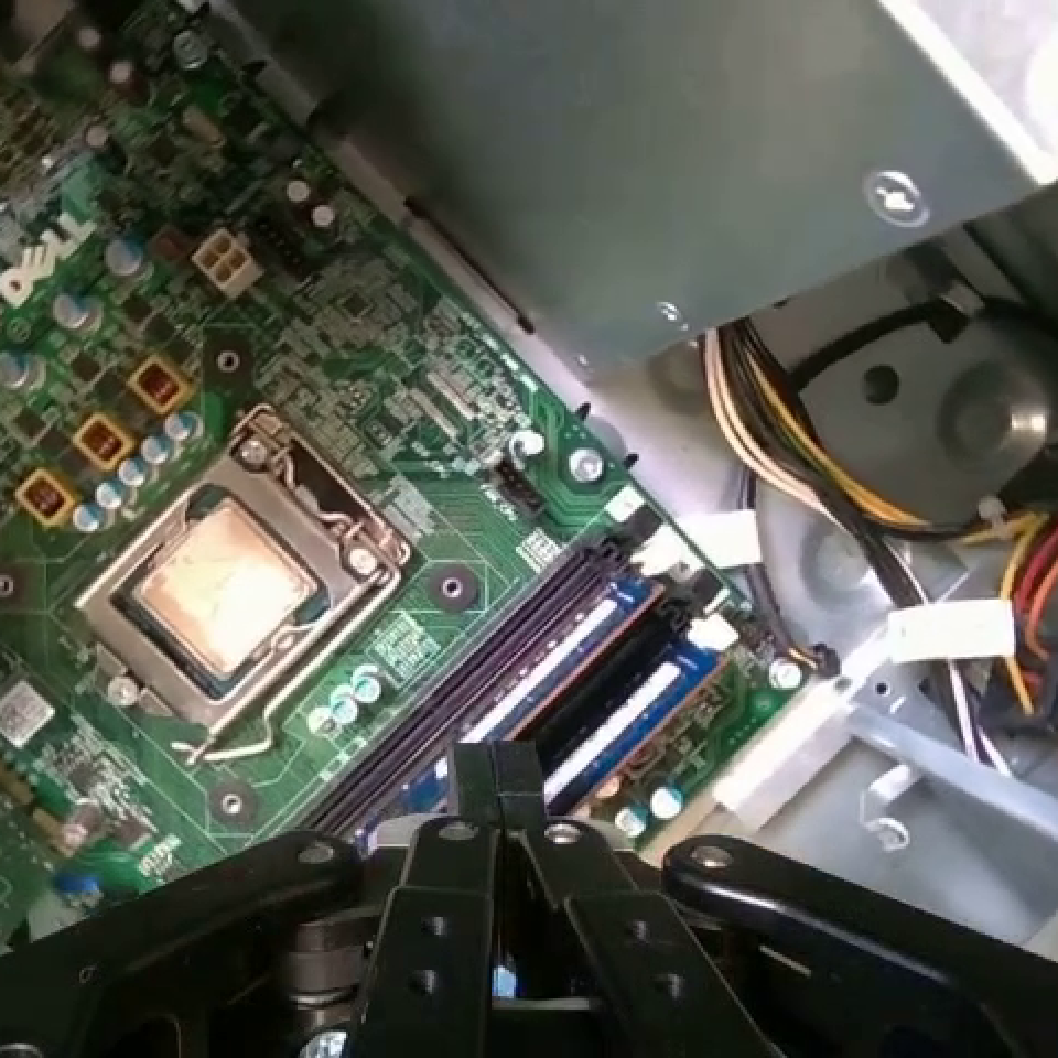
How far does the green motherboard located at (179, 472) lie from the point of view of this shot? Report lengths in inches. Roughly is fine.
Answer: roughly 8 in
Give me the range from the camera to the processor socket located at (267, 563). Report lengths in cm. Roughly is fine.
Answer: roughly 20 cm
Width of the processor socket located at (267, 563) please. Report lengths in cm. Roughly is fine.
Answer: roughly 7 cm
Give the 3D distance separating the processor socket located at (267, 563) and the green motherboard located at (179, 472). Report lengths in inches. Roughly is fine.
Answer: roughly 1 in
